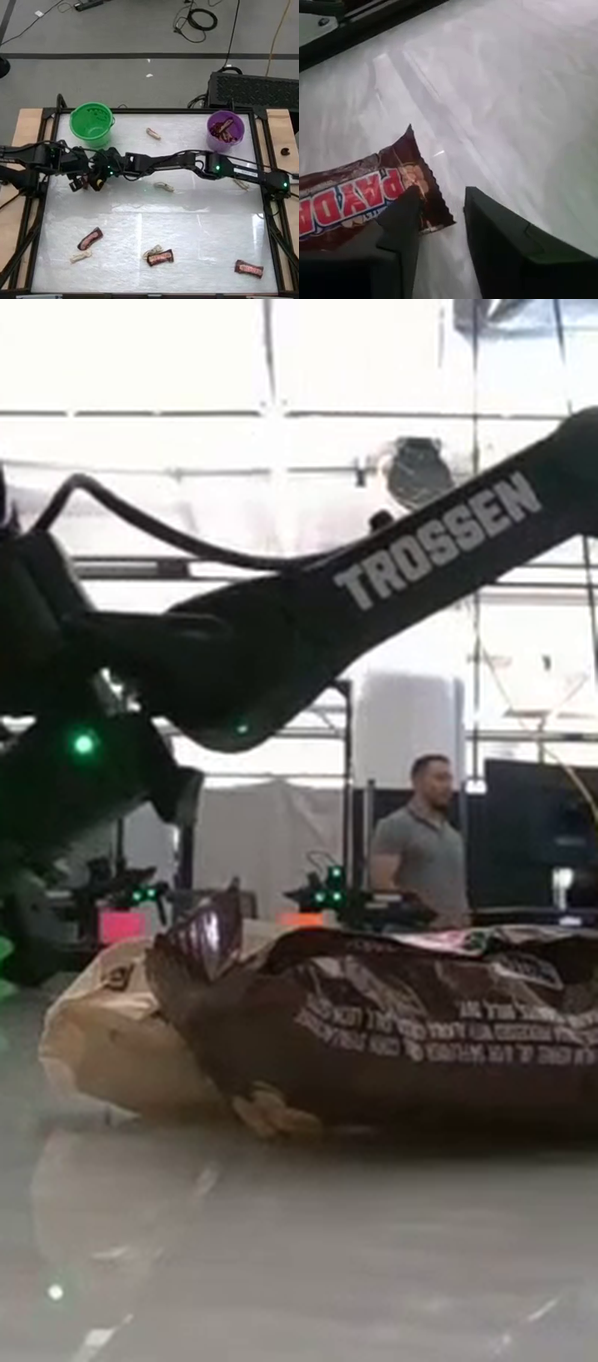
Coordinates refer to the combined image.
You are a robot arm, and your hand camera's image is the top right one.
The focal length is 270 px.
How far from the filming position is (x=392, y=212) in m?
0.077

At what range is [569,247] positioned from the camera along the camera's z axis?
66mm

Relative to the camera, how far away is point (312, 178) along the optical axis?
12.7 centimetres

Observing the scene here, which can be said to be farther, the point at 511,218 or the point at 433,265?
the point at 433,265

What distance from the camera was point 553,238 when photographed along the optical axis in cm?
6.9

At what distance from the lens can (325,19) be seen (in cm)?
17.8

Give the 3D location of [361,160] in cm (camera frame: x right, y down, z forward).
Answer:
(-4.3, 0.5, 13.0)

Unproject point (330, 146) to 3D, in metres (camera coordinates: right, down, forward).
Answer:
(-0.063, -0.002, 0.138)

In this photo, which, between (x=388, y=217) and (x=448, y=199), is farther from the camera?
(x=448, y=199)

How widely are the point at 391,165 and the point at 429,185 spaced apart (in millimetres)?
21

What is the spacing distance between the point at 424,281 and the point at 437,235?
1.8 cm

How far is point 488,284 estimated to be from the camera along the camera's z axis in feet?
0.268

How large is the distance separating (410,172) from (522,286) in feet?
0.240

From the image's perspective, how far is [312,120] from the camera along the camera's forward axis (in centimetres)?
15.2

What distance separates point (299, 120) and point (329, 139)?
30mm

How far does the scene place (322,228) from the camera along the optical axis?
11.2 cm

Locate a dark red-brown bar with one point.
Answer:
[330,206]

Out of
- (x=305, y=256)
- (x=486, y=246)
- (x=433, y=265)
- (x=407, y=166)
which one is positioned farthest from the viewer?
(x=407, y=166)
